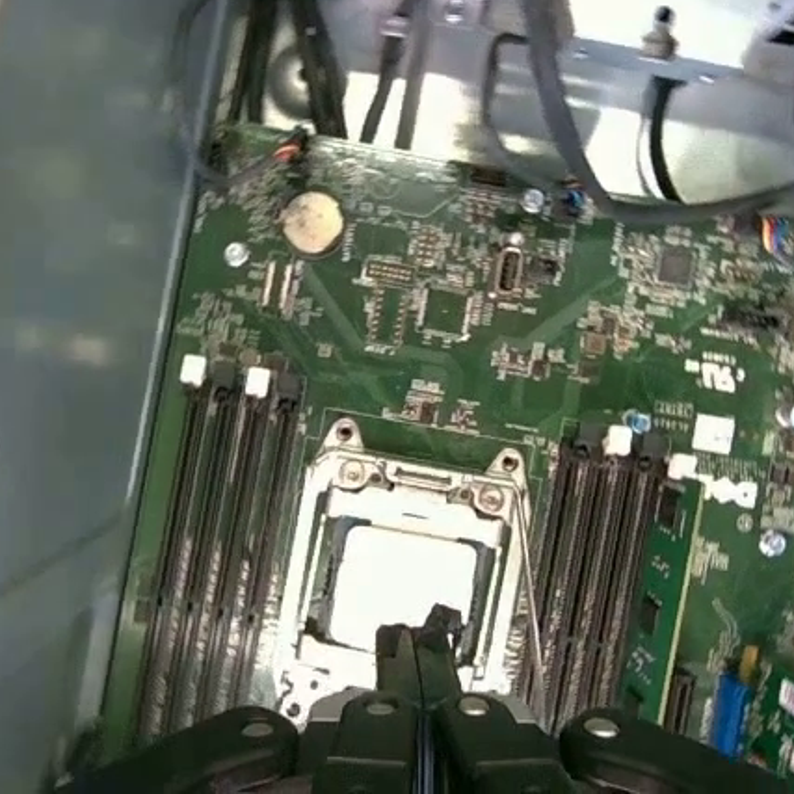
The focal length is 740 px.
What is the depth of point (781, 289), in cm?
24.9
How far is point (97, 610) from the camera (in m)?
0.23
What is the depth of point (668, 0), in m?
0.17
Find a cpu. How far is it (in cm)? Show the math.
Position in the image: (395, 577)
Edges: (336, 582), (469, 606)
Apparent size = sqrt((469 - 336)^2 + (606 - 582)^2) = 135 px
True size: about 4.4 cm
Depth = focal length * true size / apparent size = 740 * 4.4 / 135 = 24.1 cm
